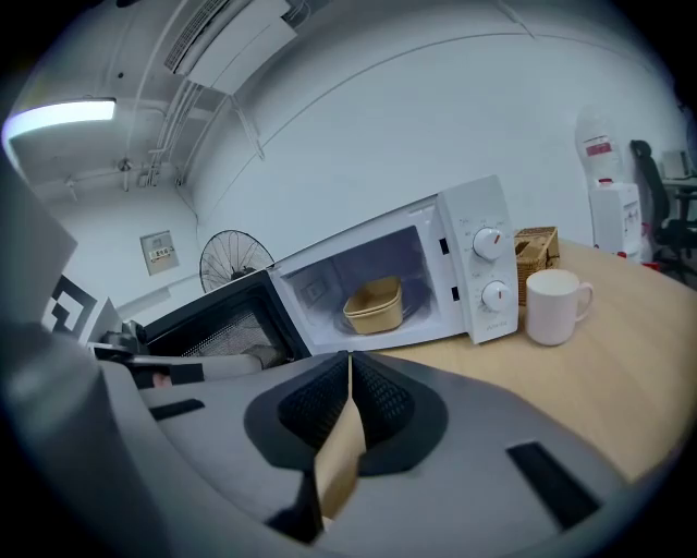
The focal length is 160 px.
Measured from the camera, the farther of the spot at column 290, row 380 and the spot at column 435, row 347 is the spot at column 435, row 347.
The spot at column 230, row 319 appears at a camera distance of 26.5 cm.
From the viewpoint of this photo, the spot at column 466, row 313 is 24.2 cm away.
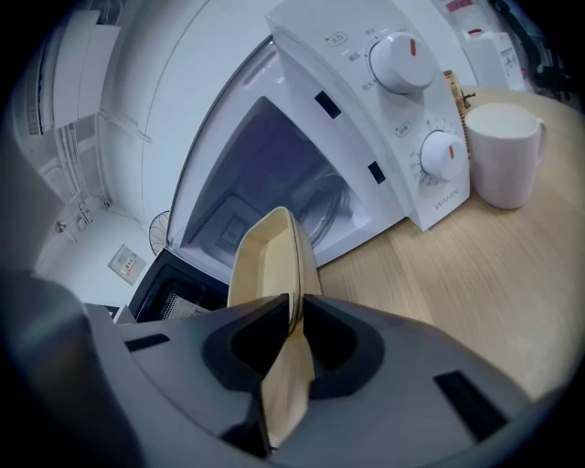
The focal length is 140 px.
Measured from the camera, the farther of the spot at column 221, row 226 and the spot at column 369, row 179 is the spot at column 221, row 226.
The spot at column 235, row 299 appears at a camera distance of 18.5 cm.
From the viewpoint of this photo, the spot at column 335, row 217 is 23.1 cm away.
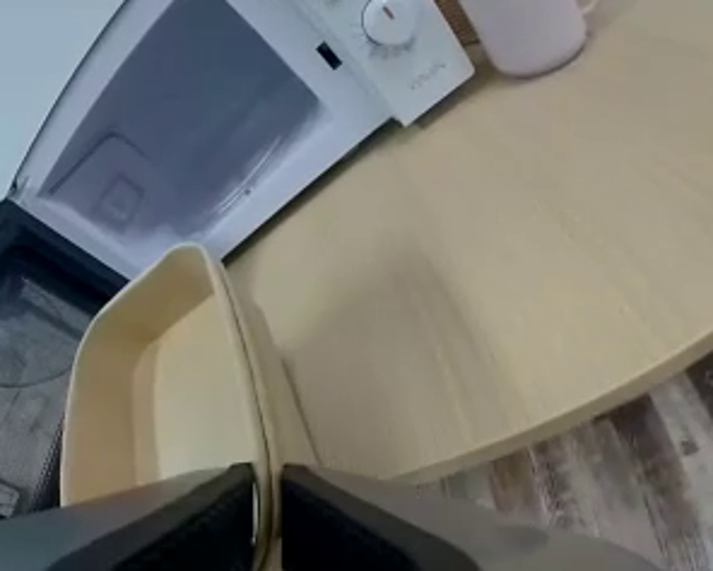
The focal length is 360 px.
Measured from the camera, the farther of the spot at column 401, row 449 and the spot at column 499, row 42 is the spot at column 499, row 42.
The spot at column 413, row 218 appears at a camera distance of 28.9 cm.
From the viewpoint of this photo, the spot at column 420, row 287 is 24.6 cm away.
